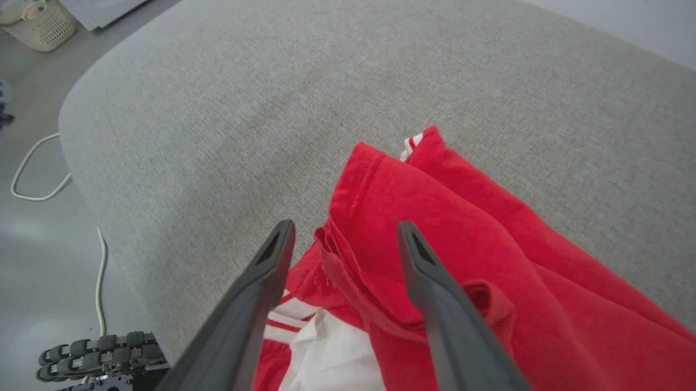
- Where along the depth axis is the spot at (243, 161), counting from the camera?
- approximately 22.7 cm
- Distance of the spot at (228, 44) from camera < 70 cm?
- yes
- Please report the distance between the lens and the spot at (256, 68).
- approximately 27.7 cm
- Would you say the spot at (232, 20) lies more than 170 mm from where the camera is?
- yes
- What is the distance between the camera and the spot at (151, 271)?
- approximately 19.5 cm
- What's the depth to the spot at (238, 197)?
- approximately 21.1 cm
